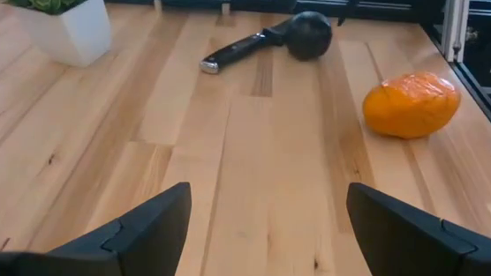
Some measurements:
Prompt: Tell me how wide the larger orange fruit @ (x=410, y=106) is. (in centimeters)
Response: 5.8 cm

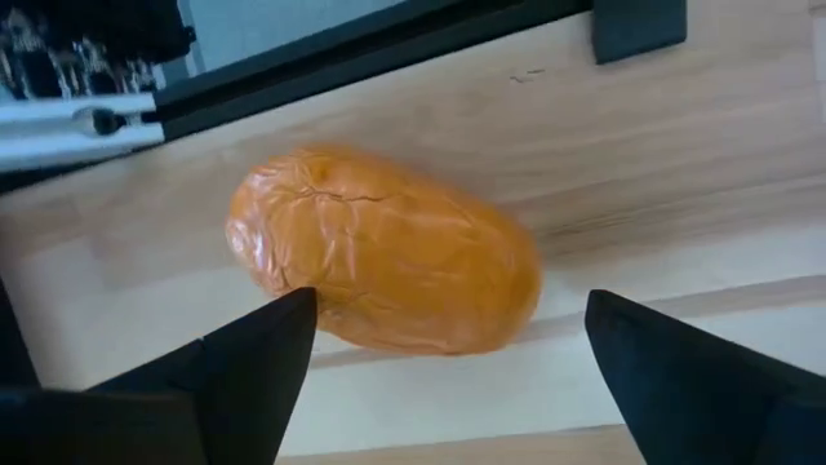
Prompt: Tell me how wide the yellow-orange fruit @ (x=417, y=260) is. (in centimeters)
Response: 5.4 cm

